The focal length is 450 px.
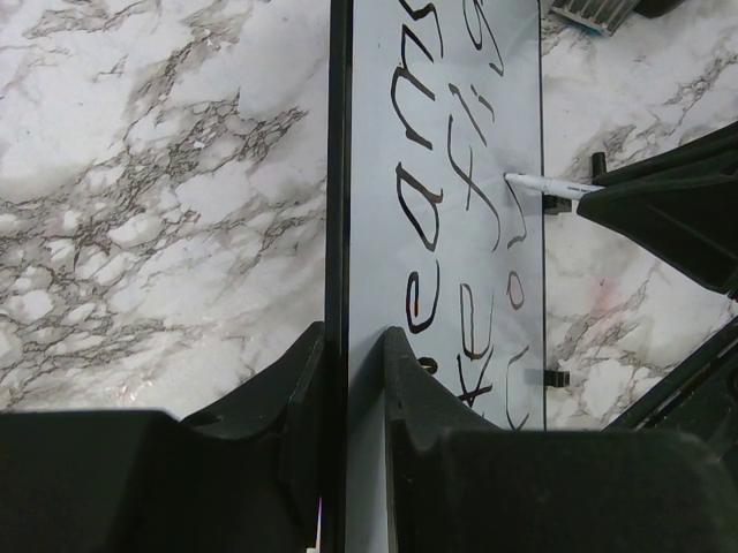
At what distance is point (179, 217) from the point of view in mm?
354

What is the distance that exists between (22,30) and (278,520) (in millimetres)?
438

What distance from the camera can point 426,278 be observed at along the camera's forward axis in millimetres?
175

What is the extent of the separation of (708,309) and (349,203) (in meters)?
0.445

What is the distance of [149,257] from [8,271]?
0.100 metres

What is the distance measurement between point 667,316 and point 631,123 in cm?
18.5

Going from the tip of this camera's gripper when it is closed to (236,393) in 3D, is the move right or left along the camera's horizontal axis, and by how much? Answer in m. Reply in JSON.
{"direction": "left", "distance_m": 0.020}

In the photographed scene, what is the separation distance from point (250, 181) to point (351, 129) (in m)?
0.256

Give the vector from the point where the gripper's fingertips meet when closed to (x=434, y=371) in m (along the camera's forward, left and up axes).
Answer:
(0.031, -0.031, -0.017)

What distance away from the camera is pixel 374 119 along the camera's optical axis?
0.468 ft

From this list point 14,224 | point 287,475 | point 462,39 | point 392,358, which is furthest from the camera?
point 14,224

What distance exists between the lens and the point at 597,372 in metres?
0.405

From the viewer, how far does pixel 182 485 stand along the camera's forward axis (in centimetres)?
4.7

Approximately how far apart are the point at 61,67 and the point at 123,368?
24.0cm

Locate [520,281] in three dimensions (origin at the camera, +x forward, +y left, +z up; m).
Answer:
(0.308, -0.101, 0.000)

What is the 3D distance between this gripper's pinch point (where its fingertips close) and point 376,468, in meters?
0.041

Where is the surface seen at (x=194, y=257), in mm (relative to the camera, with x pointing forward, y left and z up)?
(354, 140, 19)

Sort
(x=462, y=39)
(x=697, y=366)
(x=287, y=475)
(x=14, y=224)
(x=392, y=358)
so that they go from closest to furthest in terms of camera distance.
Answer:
(x=287, y=475) → (x=392, y=358) → (x=462, y=39) → (x=14, y=224) → (x=697, y=366)

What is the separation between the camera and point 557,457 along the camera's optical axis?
0.033 m

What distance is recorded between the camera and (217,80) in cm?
36.7

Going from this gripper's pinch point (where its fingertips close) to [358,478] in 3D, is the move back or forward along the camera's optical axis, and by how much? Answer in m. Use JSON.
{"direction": "back", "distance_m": 0.021}

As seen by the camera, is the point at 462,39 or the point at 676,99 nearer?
the point at 462,39

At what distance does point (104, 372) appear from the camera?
0.339 meters

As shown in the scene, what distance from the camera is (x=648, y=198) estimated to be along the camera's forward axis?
0.705 ft

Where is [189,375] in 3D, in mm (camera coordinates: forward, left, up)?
(348, 141, -72)

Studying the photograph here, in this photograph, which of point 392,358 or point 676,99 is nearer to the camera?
point 392,358

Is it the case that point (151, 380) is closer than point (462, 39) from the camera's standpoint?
No
